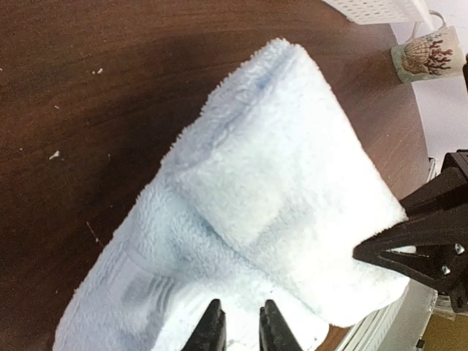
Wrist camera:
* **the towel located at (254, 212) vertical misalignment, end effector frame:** 3.9cm up
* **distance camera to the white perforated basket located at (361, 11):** 22.0cm
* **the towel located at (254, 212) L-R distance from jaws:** 0.4cm right
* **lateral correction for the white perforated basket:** 14.1cm right
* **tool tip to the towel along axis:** 1.6cm
